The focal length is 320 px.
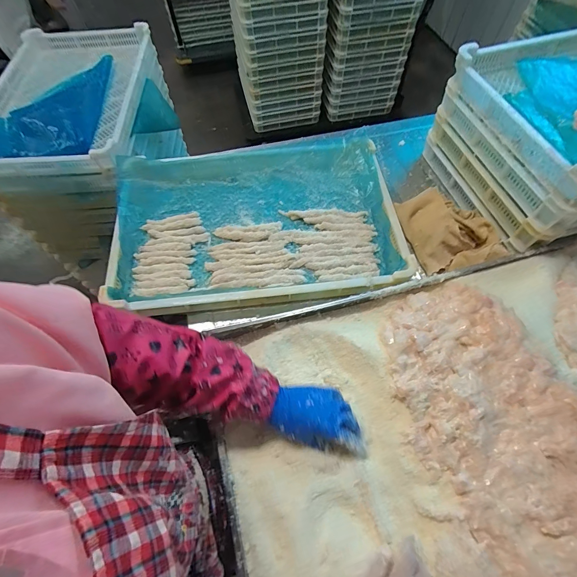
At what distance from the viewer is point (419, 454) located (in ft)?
1.470

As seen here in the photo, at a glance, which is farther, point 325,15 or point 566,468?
point 325,15

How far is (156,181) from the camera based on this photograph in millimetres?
773

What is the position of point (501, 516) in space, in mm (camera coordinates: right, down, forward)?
(264, 283, 395)

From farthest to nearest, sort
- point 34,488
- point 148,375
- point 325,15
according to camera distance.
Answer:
point 325,15 > point 148,375 > point 34,488

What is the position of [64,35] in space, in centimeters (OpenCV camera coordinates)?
(-76.5, -86.5, 108.8)

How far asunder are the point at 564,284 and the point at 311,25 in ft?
5.175

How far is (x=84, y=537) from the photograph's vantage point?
0.183 meters

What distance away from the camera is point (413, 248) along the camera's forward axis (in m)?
0.693

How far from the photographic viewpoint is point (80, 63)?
1.221 metres

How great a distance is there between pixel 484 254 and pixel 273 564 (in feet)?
1.978

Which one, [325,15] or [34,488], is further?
[325,15]

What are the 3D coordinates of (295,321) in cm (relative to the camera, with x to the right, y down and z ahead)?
(1.2, 5.8, 55.7)

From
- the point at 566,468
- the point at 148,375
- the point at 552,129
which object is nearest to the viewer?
the point at 148,375

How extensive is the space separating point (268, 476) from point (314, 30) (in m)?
1.843

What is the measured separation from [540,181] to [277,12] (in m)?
1.428

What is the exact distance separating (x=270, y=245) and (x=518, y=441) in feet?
1.707

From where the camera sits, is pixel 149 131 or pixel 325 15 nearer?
pixel 149 131

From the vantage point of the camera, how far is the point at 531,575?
36.9 centimetres

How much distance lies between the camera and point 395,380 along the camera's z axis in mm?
492

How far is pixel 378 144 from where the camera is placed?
2.840 feet

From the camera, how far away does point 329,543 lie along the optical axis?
1.327ft

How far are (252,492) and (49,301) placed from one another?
34.0cm
